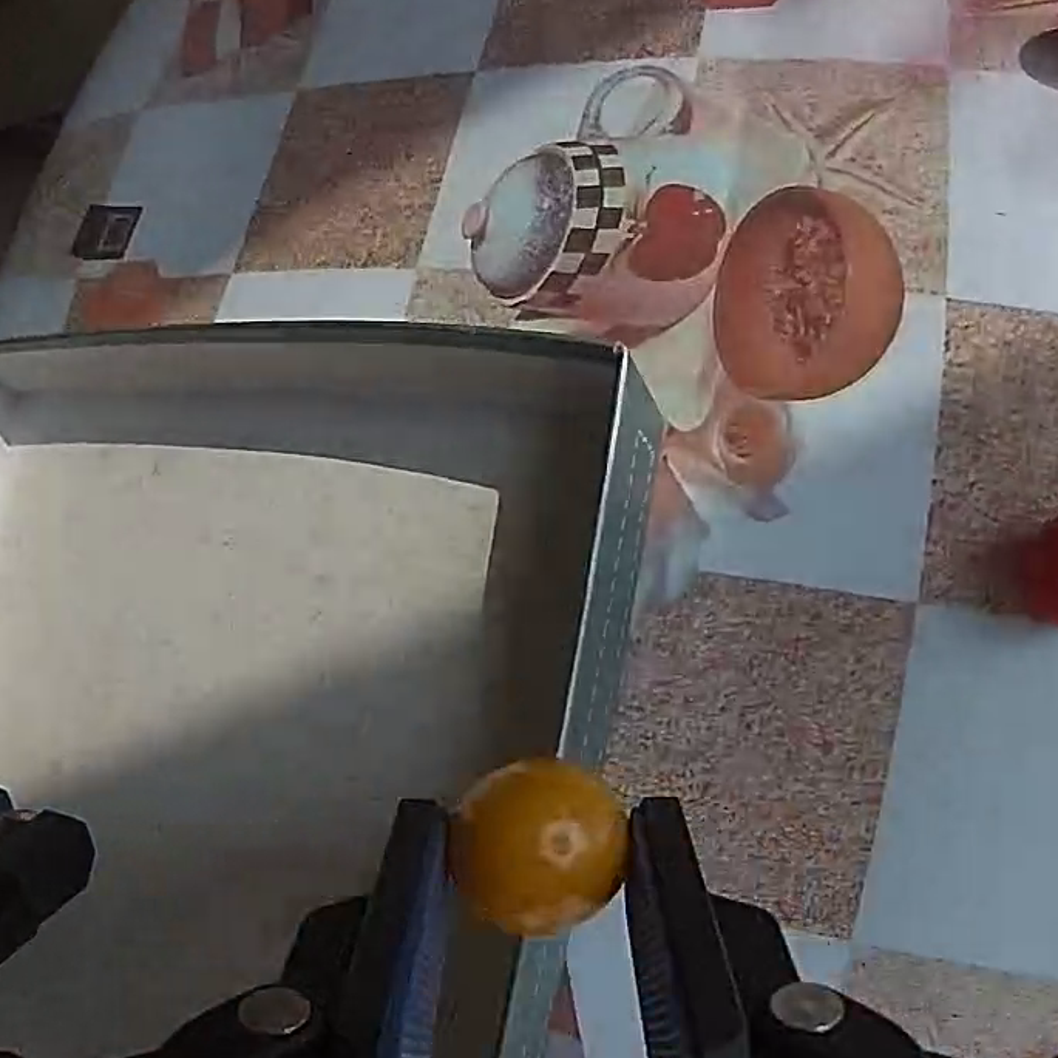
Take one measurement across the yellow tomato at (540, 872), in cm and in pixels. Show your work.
Physical span: about 2.3 cm
Edges: (540, 757), (540, 938)
Span in pixels = 938 - 757 = 181 px
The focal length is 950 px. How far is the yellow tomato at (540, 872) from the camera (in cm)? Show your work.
Distance from the camera = focal length * physical span / span in pixels = 950 * 2.3 / 181 = 12.1 cm
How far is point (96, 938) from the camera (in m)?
0.22
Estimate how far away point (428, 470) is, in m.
0.21
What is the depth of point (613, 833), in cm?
11.2
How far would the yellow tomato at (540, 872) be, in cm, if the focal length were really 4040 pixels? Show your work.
Distance from the camera = focal length * physical span / span in pixels = 4040 * 2.3 / 181 = 51.3 cm
